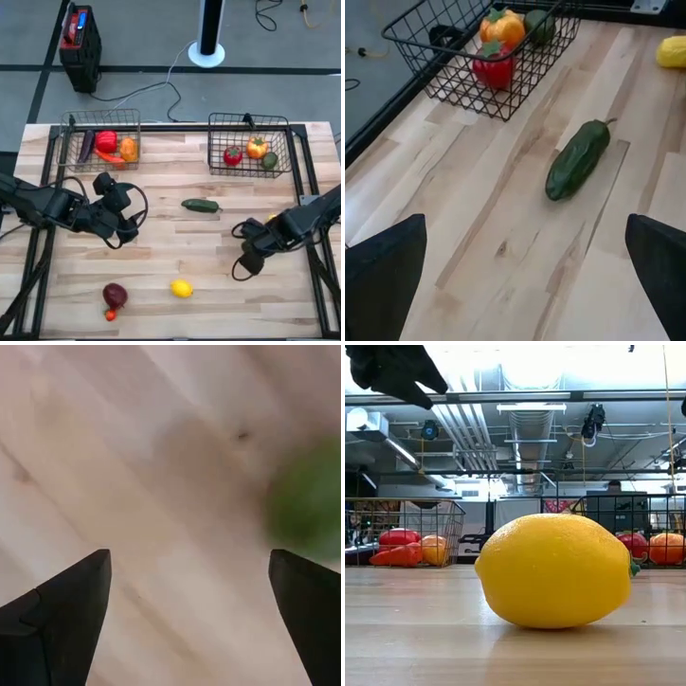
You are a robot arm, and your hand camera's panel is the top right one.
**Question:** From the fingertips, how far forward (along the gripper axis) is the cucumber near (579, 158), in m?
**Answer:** Around 0.246 meters.

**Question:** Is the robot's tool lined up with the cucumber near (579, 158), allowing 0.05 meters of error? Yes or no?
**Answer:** No.

